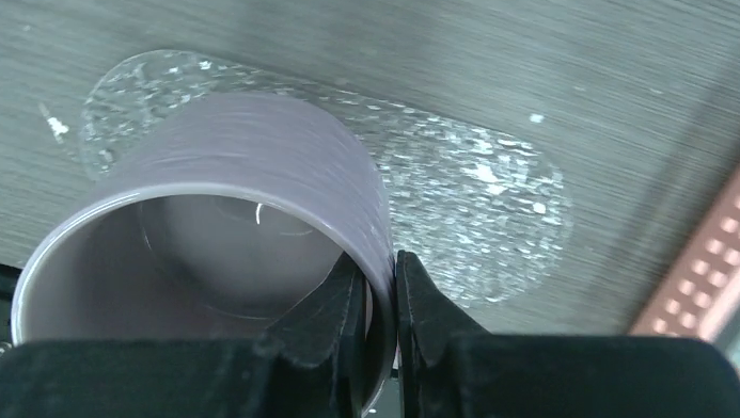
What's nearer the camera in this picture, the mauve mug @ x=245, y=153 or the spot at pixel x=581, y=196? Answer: The mauve mug @ x=245, y=153
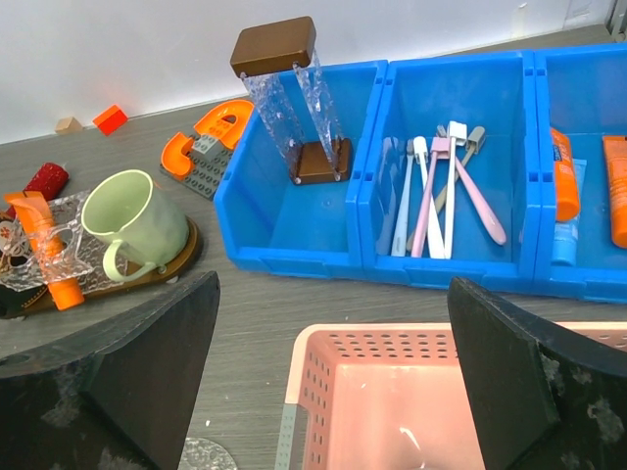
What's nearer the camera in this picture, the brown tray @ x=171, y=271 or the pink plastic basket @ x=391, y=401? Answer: The pink plastic basket
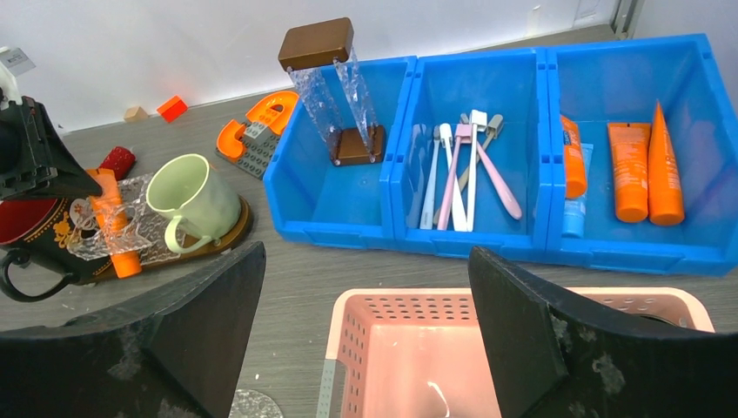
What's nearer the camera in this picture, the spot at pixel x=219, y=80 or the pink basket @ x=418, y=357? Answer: The pink basket @ x=418, y=357
